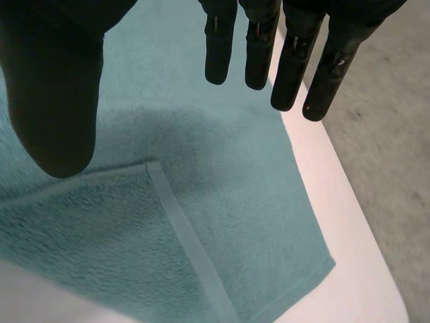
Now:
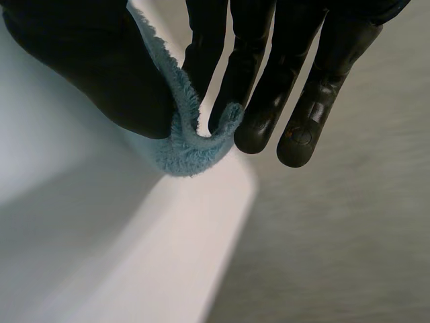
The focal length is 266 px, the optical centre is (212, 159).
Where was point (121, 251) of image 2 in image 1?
out of view
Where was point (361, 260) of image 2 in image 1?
out of view
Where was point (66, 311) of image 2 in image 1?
out of view
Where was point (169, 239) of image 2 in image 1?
out of view
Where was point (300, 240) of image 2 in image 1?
out of view
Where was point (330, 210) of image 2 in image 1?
out of view
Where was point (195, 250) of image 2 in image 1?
out of view
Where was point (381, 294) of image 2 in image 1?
out of view
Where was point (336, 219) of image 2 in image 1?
out of view
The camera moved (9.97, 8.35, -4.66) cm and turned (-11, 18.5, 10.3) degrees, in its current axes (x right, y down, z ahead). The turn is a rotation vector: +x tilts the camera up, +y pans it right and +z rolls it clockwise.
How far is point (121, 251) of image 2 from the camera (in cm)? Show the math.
Match in image 1: out of view, so can't triangulate
Depth by eye ≈ 29.9 cm
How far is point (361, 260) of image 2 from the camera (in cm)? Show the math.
Match in image 1: out of view, so can't triangulate
Depth by eye ≈ 74.9 cm
